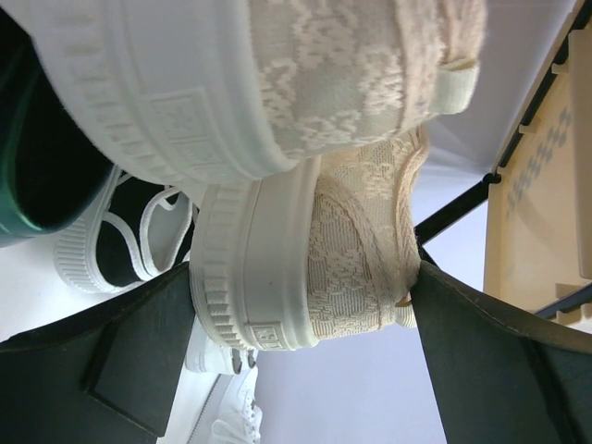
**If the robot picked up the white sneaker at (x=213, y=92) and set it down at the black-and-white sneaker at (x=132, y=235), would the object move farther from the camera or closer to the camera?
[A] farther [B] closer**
[A]

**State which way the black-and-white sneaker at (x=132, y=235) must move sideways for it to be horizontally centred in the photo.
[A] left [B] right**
[B]

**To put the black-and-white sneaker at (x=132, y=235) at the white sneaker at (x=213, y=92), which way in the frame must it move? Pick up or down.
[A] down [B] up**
[B]

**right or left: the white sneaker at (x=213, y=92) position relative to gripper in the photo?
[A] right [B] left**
[B]

